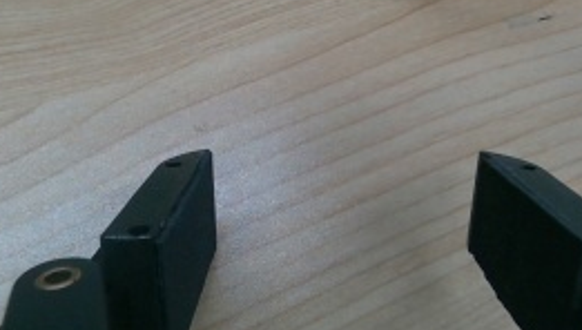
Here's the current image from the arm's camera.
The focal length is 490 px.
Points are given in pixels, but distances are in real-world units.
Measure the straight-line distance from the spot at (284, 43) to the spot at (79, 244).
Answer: Close to 0.076 meters.
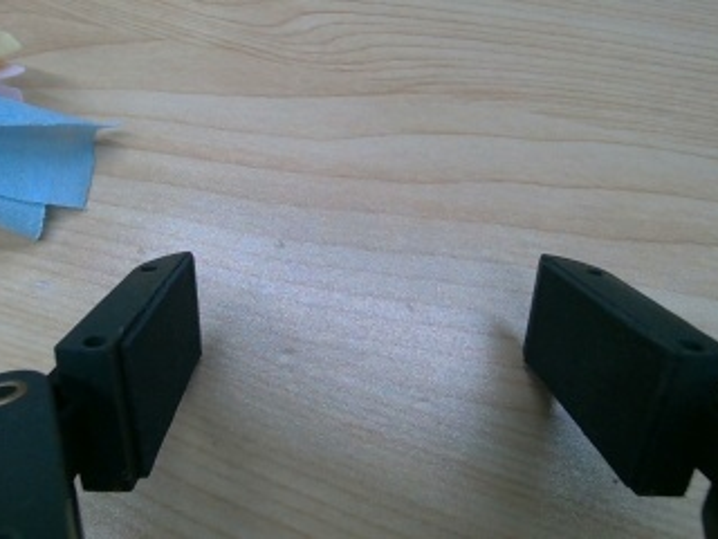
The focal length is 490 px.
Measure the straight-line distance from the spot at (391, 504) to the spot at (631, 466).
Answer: Close to 0.040 meters.
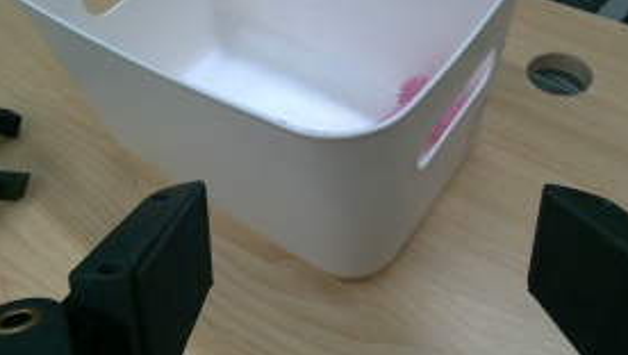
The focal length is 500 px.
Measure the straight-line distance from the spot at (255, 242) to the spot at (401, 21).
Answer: Close to 0.184 meters.
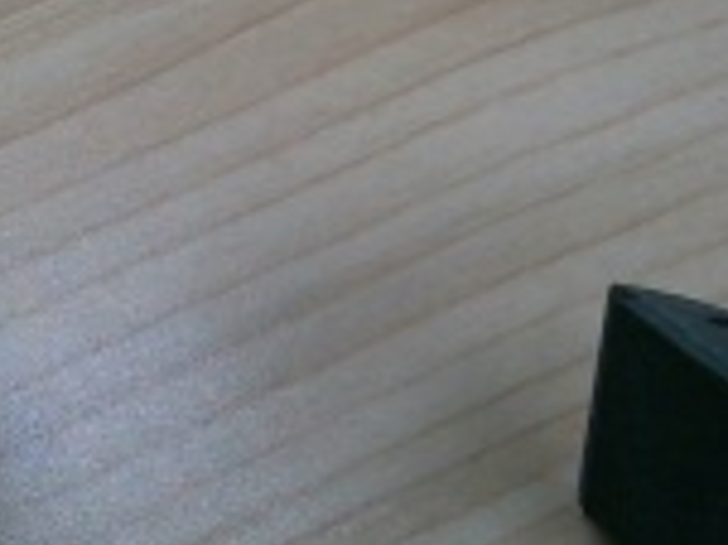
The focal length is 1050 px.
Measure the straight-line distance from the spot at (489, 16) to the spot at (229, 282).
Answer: Close to 0.054 meters.
